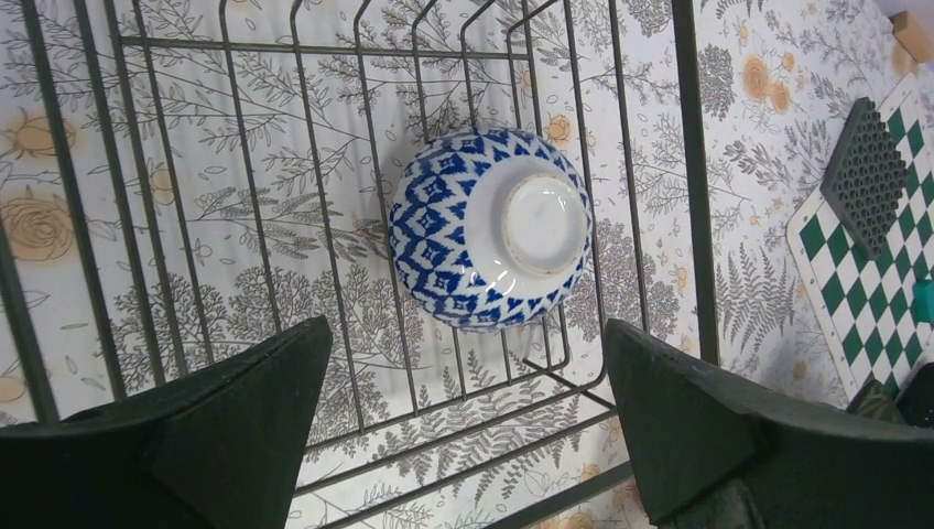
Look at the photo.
Would you say the patterned bowl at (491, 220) is less than 13 centimetres from the gripper's fingertips?
a: Yes b: No

a: Yes

Would you say the dish rack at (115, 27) is less than 40 centimetres from the gripper's fingertips?
a: No b: Yes

b: Yes

